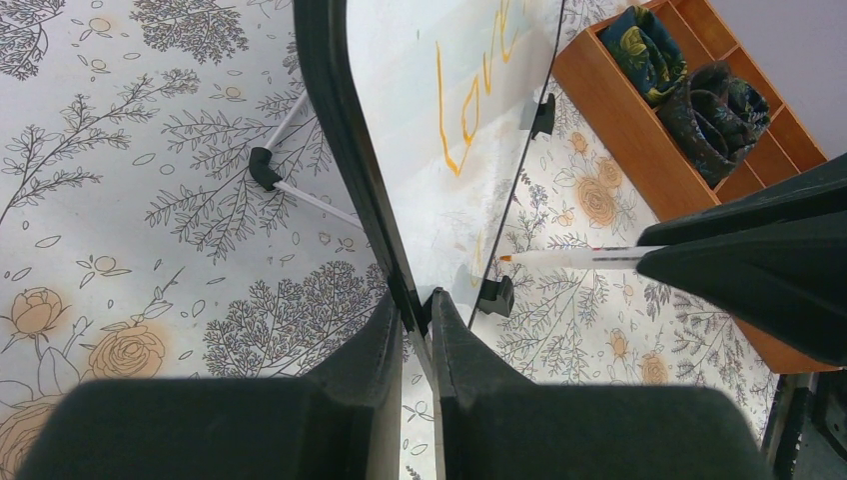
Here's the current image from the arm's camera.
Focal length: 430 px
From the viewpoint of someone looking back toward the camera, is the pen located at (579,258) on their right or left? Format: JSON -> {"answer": "left"}
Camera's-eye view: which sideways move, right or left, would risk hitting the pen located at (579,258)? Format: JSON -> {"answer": "right"}
